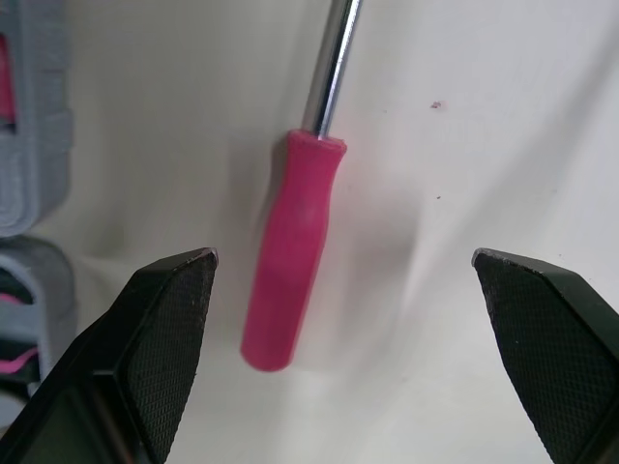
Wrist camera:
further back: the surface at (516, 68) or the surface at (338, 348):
The surface at (338, 348)
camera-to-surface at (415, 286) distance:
13.6 cm
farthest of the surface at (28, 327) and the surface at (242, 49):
The surface at (28, 327)
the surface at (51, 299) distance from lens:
13.1 cm
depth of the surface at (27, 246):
12.9 cm
